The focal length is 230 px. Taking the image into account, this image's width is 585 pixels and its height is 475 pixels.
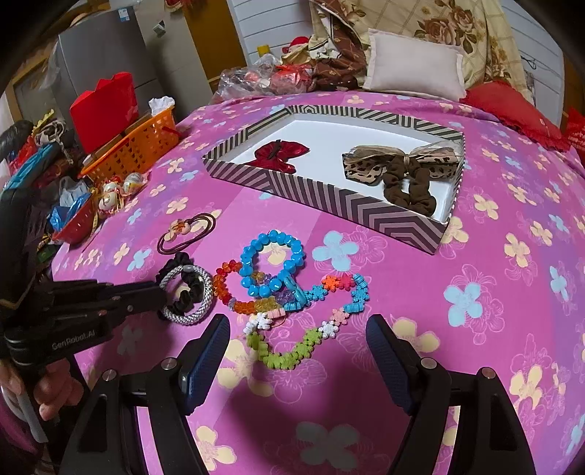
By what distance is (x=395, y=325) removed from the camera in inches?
5.49

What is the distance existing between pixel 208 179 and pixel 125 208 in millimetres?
216

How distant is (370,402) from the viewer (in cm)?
11.3

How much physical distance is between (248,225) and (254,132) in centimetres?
22.1

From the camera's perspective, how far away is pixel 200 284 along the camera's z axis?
0.623 ft

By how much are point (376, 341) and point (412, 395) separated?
40 millimetres

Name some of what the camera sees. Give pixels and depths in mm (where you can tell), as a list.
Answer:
- orange bracelet [238,292]
- red satin bow [280,155]: 286 mm
- brown scrunchie [402,172]: 200 mm

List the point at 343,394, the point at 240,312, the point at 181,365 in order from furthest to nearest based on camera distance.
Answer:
the point at 240,312 → the point at 343,394 → the point at 181,365

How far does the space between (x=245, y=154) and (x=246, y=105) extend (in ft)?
1.596

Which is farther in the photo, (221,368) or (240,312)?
(240,312)

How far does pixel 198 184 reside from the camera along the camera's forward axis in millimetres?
322

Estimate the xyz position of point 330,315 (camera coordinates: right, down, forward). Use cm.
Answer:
(2.5, 3.9, 15.4)

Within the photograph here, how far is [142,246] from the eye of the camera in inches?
10.20

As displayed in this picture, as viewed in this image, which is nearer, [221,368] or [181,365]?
[181,365]

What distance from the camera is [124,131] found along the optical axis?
15.20 inches

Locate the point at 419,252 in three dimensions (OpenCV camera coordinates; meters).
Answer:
(0.105, -0.007, 0.169)

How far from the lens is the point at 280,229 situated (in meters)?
0.218

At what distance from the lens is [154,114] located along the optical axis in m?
0.427
